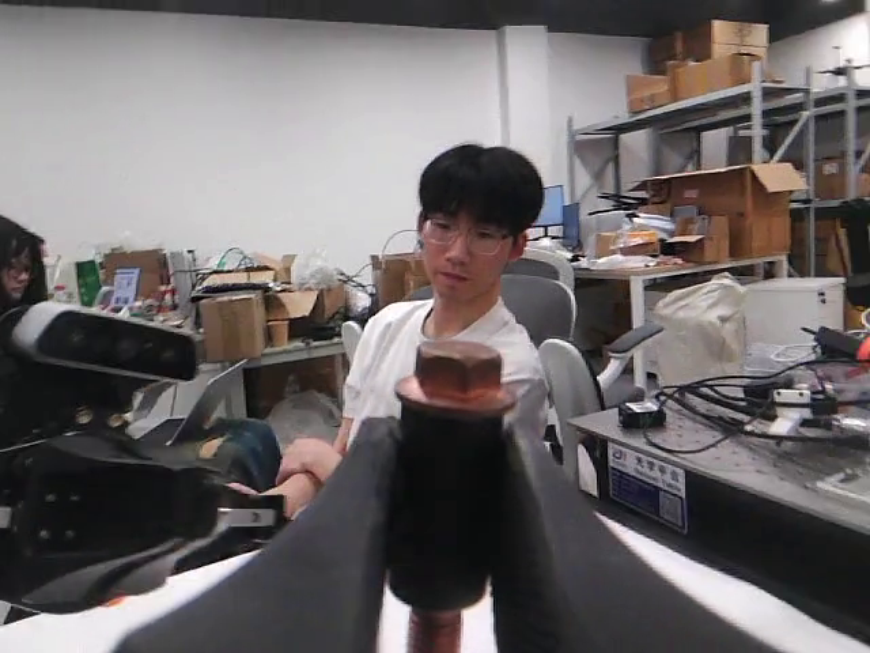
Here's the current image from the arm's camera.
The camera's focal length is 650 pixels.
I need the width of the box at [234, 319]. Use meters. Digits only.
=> 0.198
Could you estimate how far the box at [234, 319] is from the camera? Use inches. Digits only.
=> 84.0
